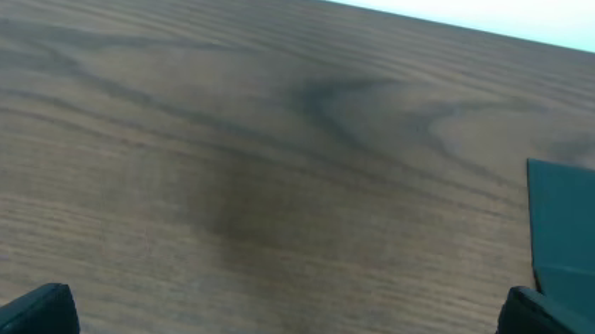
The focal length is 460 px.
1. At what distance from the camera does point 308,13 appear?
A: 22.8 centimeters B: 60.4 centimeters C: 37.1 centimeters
C
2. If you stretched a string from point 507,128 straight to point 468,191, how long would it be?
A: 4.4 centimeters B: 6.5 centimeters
B
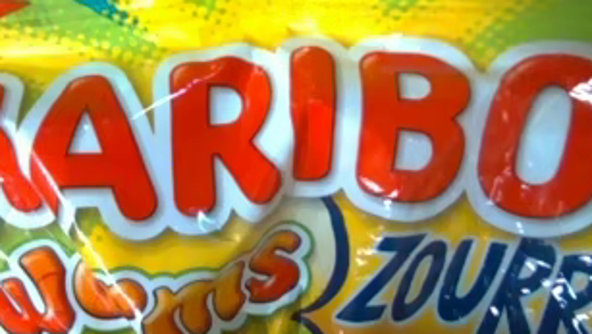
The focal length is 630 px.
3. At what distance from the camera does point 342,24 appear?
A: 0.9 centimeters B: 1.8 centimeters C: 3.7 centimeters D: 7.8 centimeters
D
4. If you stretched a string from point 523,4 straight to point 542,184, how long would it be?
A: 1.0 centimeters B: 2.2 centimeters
B
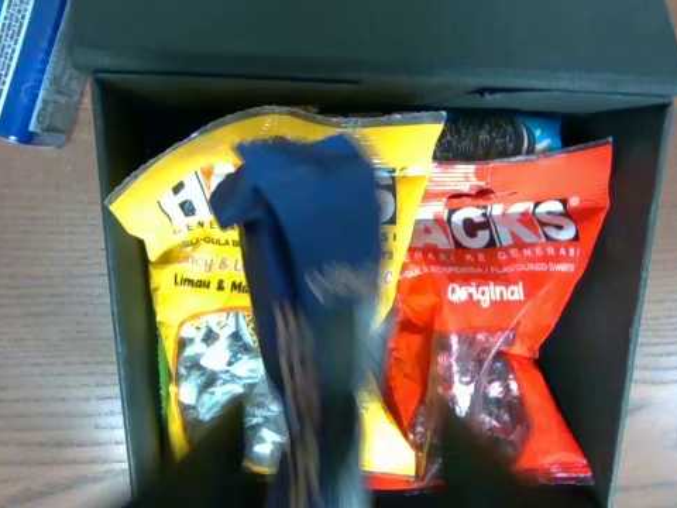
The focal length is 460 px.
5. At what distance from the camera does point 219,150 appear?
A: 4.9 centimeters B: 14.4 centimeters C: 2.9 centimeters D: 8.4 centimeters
B
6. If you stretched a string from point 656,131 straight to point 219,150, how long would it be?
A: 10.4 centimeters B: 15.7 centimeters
B
